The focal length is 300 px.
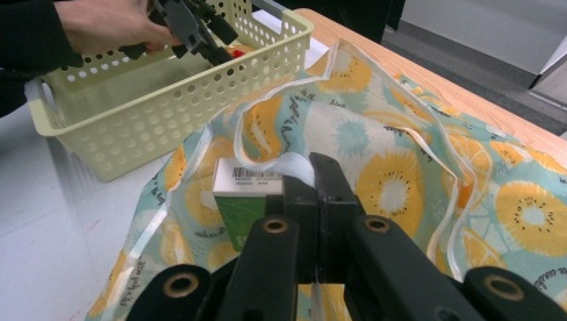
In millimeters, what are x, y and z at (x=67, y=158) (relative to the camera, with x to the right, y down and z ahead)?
(-247, -2, 333)

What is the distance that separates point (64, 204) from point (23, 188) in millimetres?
58

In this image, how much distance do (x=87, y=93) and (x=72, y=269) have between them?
0.261m

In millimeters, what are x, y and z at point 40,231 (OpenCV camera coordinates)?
(-229, 67, 274)

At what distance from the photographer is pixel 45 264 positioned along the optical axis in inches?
10.00

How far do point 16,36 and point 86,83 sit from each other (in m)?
0.138

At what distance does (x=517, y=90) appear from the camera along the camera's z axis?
1362 millimetres

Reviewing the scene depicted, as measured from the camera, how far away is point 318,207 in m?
0.083

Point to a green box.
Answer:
[245,203]

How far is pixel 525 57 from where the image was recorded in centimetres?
132.6

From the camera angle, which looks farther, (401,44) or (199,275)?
(401,44)

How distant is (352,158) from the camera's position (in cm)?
17.0

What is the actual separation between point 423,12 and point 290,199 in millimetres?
1869

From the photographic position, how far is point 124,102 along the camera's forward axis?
0.392 meters

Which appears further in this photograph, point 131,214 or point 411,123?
point 131,214

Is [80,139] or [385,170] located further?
[80,139]

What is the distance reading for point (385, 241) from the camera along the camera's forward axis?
0.068m

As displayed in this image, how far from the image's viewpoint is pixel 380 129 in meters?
0.173
